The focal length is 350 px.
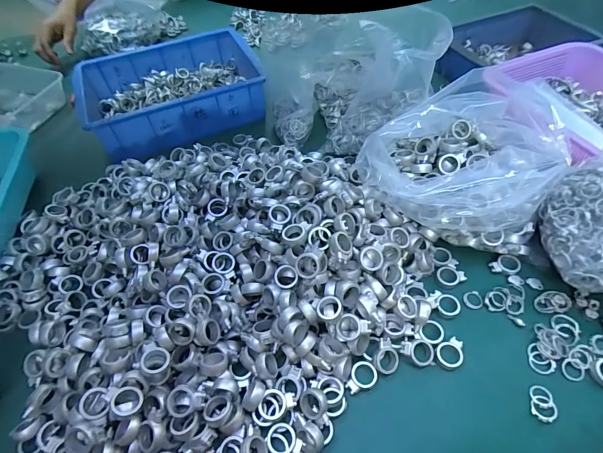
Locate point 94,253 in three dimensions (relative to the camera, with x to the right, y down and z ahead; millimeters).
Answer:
(-263, 34, 441)

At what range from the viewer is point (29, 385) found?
1.126 feet

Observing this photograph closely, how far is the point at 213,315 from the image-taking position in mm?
370

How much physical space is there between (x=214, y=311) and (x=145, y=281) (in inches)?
3.20

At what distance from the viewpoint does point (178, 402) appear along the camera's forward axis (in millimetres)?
319

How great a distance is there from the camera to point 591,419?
1.046 feet

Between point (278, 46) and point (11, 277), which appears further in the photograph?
point (278, 46)

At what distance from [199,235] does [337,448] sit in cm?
26.5

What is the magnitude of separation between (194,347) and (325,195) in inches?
8.24

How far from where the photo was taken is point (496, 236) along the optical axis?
1.350ft

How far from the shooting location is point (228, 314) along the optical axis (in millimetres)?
360

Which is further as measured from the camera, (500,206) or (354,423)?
(500,206)

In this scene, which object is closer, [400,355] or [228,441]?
[228,441]

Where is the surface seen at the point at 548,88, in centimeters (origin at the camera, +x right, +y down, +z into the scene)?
(38.7, -21.6, 54.4)

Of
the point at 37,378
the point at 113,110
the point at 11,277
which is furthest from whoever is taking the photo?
the point at 113,110

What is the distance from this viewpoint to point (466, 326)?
14.88 inches

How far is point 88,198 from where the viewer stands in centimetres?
47.7

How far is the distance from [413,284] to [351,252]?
0.306 ft

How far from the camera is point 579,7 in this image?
866 mm

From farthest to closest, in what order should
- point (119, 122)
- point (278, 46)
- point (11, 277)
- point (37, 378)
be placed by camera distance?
point (278, 46)
point (119, 122)
point (11, 277)
point (37, 378)

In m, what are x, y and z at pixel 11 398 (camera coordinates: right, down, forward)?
(-0.299, 0.177, 0.358)

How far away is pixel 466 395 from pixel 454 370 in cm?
2.4

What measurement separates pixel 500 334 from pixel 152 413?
354 mm
